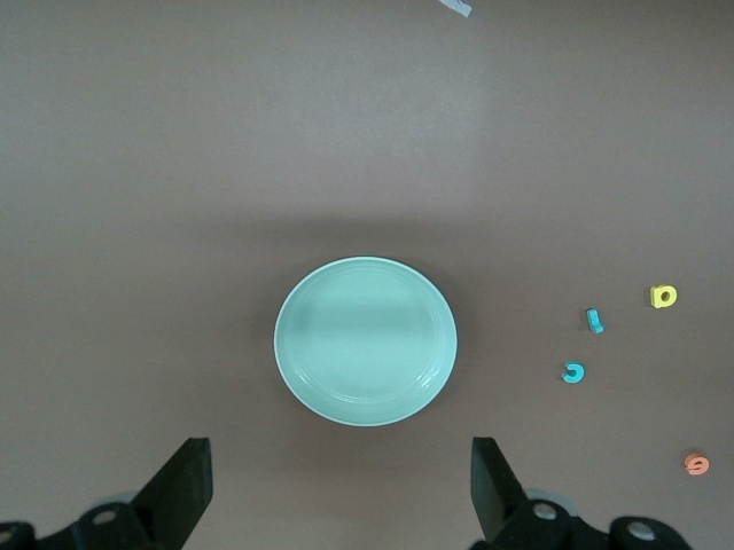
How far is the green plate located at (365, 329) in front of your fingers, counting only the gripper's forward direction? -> 33 cm
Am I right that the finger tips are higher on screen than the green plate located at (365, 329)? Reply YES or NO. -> NO
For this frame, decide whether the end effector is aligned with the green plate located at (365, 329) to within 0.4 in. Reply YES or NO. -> NO
